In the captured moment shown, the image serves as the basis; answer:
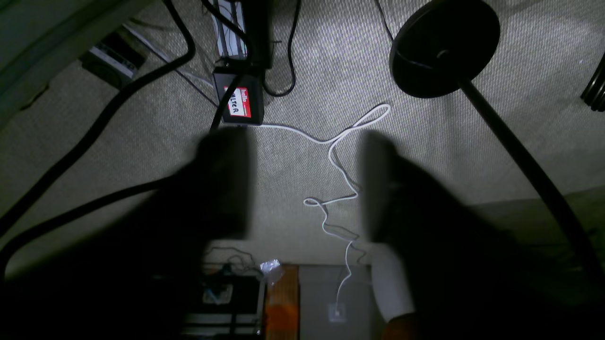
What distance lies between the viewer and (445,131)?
0.740 m

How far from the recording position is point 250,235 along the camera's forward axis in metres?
1.211

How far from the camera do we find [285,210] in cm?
105.0

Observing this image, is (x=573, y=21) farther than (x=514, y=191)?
No

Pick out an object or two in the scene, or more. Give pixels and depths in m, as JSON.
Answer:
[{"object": "red label", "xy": [238, 101], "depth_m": 0.571}]

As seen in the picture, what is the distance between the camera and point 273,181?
35.80 inches

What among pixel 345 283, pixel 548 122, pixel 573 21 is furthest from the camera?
pixel 345 283

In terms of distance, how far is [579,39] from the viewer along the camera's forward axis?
544mm

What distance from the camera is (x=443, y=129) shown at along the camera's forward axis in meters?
0.734

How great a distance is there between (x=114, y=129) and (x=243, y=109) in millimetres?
440

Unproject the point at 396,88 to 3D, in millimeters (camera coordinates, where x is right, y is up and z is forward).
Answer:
(231, 203, 638)

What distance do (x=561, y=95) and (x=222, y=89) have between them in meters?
0.837

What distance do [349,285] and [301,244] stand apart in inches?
20.27

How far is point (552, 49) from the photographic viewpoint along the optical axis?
22.09 inches

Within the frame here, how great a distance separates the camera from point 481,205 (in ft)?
3.337

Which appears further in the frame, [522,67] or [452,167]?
[452,167]

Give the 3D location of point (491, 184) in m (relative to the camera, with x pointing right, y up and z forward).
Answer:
(0.672, -0.050, 0.920)

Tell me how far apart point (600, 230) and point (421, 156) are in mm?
1122
